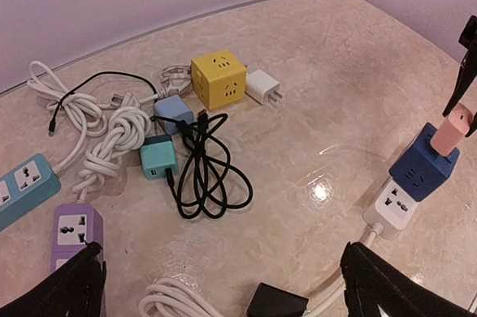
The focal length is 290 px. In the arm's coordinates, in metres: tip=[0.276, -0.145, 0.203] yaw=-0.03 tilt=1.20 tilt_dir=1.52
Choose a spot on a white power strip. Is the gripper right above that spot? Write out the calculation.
White power strip: at (392, 207)
Where the gripper would land: (215, 308)
Gap right in the picture ≈ 0.204 m
Gap up in the picture ≈ 0.087 m
Picture right, in the arm's axes = (cos(yaw), sin(yaw)) = (cos(-0.03), sin(-0.03)) = (1.000, -0.030)
Picture up, in the arm's axes = (-sin(yaw), cos(yaw)) = (0.030, 1.000)
Move = gap right * picture right + gap up * picture up = 0.204 * (1.000, -0.030) + 0.087 * (0.030, 1.000) = (0.207, 0.081) m
New position = tip + move = (0.276, -0.145) + (0.207, 0.081) = (0.483, -0.064) m
Length of the move = sqrt(0.207^2 + 0.081^2) = 0.222 m
Lined up (within 0.02 m)? 0.222 >= 0.02, so no
